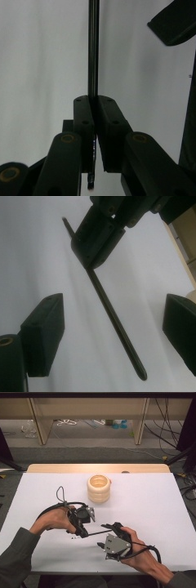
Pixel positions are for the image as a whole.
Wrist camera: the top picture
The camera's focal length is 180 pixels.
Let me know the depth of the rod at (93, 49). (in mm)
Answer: 85 mm
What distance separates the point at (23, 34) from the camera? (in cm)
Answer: 15.4 cm
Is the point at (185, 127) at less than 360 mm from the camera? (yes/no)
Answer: Yes
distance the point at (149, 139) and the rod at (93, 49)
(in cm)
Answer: 4.7 cm
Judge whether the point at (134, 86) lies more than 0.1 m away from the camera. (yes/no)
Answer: Yes
